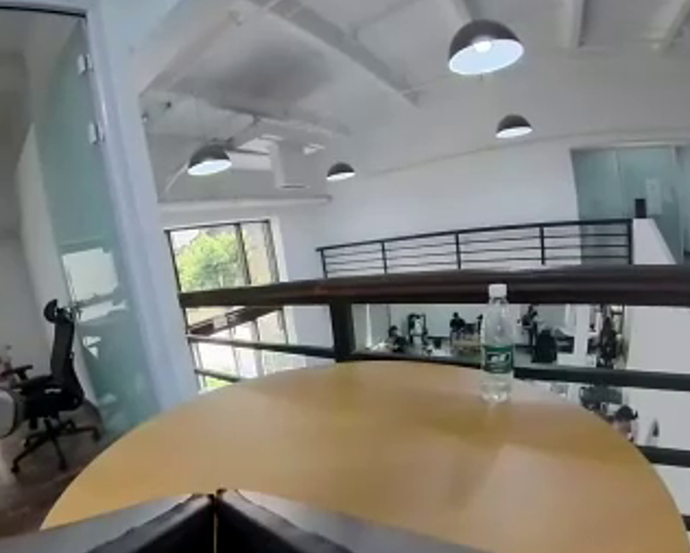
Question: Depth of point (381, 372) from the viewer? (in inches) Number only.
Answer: 34.1

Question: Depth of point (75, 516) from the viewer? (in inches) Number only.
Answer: 12.3

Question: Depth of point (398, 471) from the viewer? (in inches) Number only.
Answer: 18.6

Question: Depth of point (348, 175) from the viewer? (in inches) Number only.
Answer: 240.4

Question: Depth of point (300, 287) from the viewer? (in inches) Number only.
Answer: 42.5

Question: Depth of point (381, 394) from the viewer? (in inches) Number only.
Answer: 29.1

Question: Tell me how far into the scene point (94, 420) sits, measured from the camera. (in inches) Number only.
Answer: 70.4

